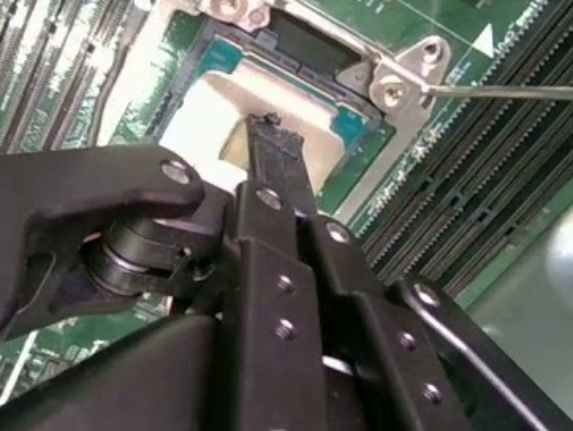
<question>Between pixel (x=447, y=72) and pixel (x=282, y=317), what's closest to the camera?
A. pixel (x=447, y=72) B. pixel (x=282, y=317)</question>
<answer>B</answer>
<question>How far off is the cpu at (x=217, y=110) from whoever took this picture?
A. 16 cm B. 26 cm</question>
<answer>A</answer>
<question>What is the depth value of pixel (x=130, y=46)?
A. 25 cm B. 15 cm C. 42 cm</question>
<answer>B</answer>
